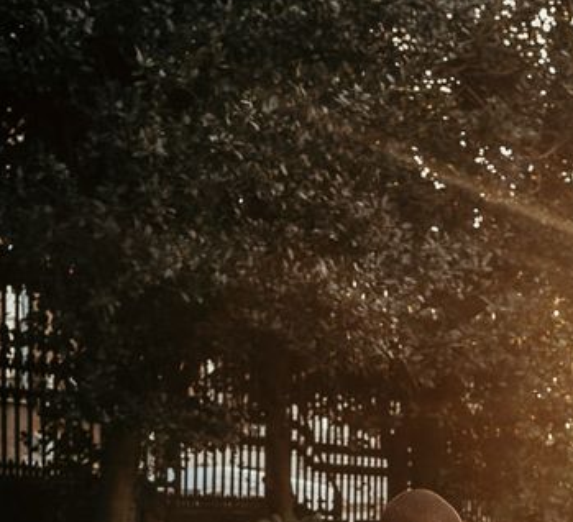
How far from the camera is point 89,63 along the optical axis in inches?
458

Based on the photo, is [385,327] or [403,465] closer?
[385,327]

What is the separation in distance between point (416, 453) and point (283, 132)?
752 cm

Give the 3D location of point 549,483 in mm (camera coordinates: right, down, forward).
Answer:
(2878, 2440, 18301)

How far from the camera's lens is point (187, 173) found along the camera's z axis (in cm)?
1158

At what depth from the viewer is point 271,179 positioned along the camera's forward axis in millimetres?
12158

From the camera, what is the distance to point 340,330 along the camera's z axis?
13.0m

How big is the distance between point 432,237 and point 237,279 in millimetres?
3067

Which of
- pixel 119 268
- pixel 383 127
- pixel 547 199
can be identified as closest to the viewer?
pixel 119 268

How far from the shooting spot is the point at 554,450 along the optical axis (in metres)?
18.2

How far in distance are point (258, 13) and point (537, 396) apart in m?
6.29

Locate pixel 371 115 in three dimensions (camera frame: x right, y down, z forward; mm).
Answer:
(685, -1168, 13397)

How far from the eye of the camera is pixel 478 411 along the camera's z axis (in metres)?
17.4

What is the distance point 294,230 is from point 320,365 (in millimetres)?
1991

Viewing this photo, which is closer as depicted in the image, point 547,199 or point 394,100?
point 394,100

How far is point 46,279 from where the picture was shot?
39.4ft

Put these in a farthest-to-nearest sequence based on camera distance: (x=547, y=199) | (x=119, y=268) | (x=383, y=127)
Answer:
1. (x=547, y=199)
2. (x=383, y=127)
3. (x=119, y=268)

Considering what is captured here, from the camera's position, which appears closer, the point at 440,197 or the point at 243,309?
the point at 243,309

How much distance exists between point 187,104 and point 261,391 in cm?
504

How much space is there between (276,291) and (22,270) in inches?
72.9

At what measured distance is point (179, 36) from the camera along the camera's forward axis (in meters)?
11.7

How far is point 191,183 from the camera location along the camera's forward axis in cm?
1153

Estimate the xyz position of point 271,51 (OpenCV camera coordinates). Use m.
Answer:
(-0.11, -1.55, 12.35)
